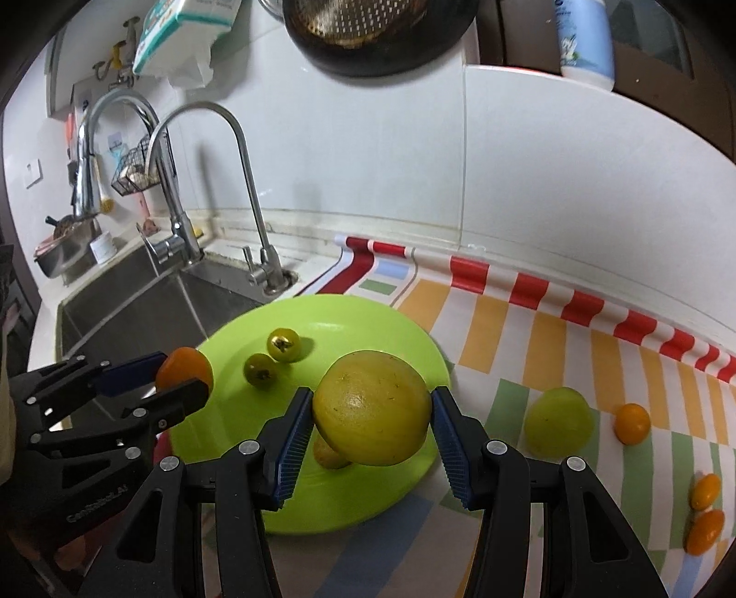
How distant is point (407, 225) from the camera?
329 mm

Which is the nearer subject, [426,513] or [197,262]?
[426,513]

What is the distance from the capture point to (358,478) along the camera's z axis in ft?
0.489

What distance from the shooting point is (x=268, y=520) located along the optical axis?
12.1cm

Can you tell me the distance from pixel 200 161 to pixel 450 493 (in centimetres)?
66.4

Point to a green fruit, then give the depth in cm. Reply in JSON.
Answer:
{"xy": [558, 421], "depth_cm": 13.7}

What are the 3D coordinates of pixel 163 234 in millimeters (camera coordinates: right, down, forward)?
(-638, -253, 672)

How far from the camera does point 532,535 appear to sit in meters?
0.113

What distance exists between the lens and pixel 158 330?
33.7 centimetres

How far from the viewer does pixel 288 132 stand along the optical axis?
32.2 centimetres

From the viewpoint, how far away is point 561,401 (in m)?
0.142

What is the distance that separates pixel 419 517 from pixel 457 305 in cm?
21.2

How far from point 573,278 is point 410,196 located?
206mm

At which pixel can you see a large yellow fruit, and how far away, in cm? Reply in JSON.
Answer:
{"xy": [368, 414], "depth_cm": 9.7}

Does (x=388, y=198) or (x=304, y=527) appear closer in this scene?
(x=304, y=527)

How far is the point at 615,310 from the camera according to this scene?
21.4 cm

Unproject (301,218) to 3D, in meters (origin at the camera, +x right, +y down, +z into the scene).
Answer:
(-0.107, -0.149, 0.403)

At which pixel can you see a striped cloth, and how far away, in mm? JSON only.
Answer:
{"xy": [552, 331], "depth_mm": 248}

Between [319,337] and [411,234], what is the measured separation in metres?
0.170

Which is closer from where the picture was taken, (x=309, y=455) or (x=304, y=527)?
(x=304, y=527)
